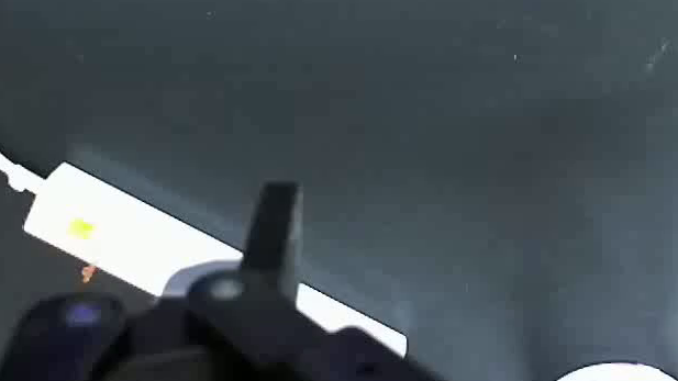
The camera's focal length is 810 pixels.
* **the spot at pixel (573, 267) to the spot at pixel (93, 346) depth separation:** 0.536 metres
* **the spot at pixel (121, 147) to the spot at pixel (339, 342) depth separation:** 0.543 metres
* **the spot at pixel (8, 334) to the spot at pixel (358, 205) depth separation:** 0.137 metres
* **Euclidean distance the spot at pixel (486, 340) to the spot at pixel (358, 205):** 0.170 metres
